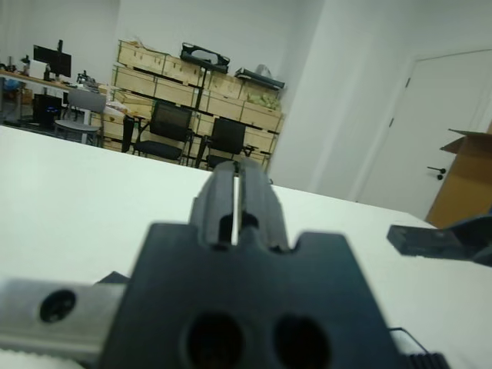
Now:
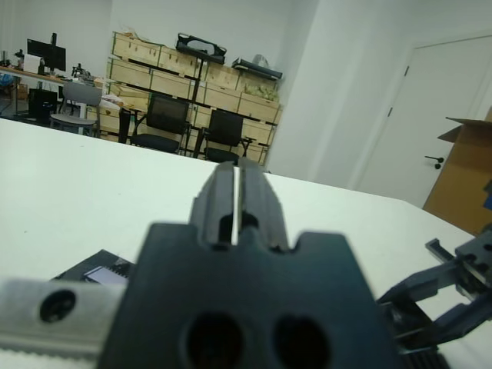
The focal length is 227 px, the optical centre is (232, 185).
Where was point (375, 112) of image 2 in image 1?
[377, 123]
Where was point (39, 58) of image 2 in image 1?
[45, 64]
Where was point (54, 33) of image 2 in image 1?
[60, 40]
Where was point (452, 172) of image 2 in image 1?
[454, 183]
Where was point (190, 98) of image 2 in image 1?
[193, 105]
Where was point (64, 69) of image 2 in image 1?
[69, 75]
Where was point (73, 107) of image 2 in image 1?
[77, 113]
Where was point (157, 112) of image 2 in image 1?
[160, 119]
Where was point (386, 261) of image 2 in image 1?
[389, 278]
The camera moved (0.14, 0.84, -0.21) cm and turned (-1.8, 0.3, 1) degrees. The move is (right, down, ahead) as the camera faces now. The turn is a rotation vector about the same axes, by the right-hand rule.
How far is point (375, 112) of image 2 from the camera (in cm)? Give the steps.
In image 1: (377, 123)
Lens distortion: small
Corrected for the turn = (377, 123) rotated by (1.8, -0.3, -1) degrees = (375, 113)
Disparity in y = 113 − 112 = 1 px, too small to triangulate
Estimated depth ≈ 266.8 cm
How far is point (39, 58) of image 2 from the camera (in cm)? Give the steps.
In image 1: (45, 64)
Lens distortion: small
Corrected for the turn = (45, 64) rotated by (1.8, -0.3, -1) degrees = (38, 58)
Disparity in x = 38 − 39 = -1 px, too small to triangulate
Estimated depth ≈ 264.0 cm
